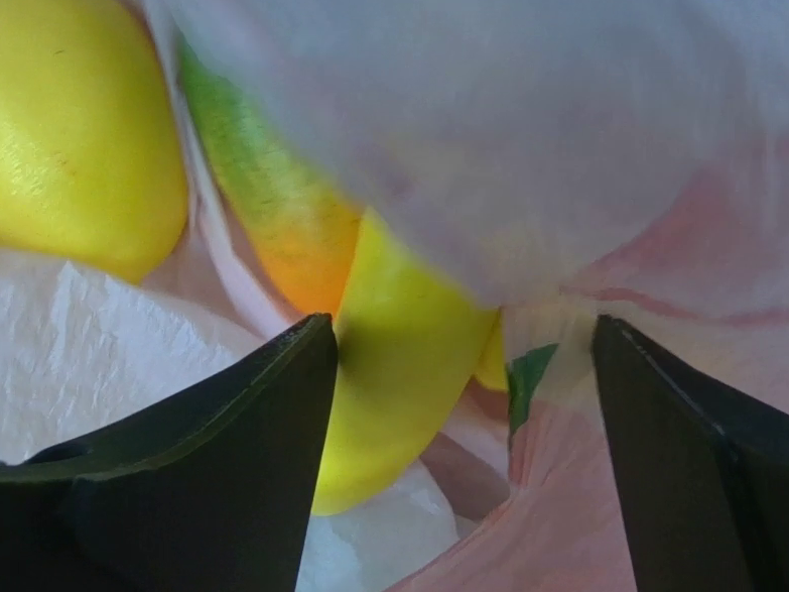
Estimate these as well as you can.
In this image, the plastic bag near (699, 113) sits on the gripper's right.
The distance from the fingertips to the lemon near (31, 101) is 11.7 centimetres.
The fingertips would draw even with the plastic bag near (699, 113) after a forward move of 6.6 centimetres.
